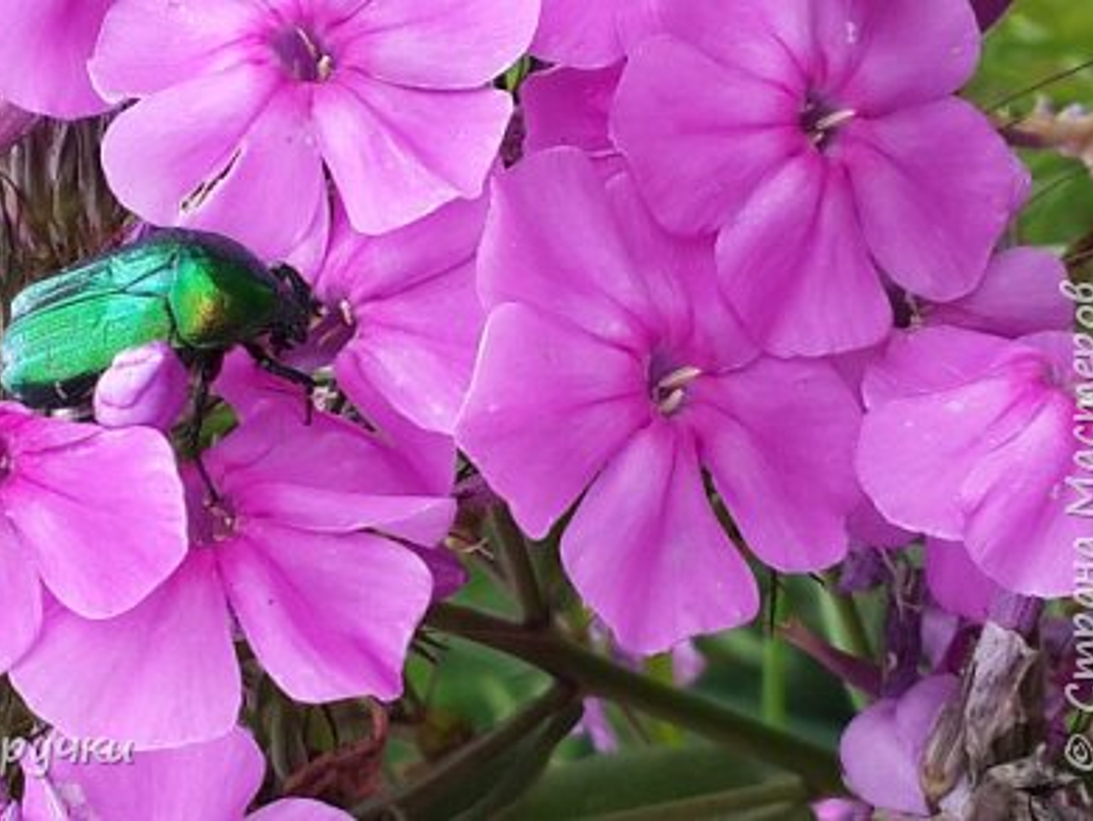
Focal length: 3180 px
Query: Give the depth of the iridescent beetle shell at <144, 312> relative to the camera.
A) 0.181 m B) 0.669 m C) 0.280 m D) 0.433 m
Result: A
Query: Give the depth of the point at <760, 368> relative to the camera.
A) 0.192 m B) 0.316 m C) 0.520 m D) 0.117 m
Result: A
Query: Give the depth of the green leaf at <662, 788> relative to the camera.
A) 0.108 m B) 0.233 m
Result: B
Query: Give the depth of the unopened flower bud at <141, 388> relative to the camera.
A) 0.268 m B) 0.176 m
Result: B
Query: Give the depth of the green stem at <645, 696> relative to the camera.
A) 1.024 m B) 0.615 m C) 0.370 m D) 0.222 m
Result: D
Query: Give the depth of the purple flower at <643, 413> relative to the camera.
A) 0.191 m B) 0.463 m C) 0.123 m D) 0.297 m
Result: A
